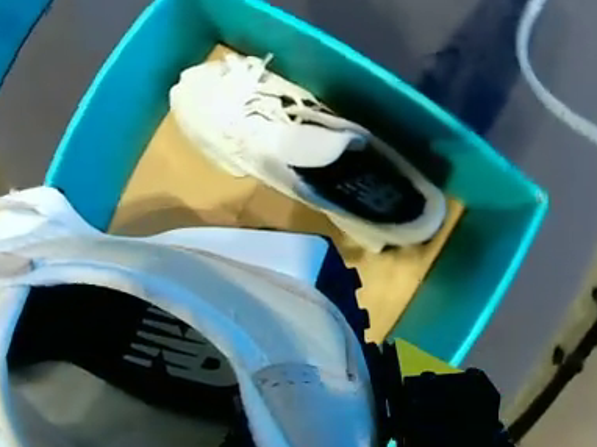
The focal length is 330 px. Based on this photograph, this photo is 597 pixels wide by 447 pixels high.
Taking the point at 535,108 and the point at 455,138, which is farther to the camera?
the point at 535,108

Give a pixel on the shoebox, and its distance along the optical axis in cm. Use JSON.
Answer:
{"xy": [496, 208], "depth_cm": 27.7}

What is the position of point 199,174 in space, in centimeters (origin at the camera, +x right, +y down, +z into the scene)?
(-11.3, -5.3, 35.7)

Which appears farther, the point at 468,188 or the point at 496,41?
the point at 496,41

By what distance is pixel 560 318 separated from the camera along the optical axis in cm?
34.7

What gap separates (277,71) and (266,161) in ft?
0.46

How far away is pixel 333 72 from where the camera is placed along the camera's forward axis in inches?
9.87

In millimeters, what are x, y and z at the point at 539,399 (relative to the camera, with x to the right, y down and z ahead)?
(1086, 869, 1091)

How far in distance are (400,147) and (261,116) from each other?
0.14 metres

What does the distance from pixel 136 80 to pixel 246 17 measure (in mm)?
119

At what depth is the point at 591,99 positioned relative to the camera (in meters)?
0.33

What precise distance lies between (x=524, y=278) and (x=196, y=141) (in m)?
0.42

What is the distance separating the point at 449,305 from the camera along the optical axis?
0.27m

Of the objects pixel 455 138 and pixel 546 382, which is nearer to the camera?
pixel 455 138

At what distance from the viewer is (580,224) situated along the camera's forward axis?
33.9 cm

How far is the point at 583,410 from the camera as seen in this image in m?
0.80

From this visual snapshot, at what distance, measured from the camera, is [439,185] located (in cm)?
34.0

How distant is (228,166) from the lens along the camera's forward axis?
0.33 metres
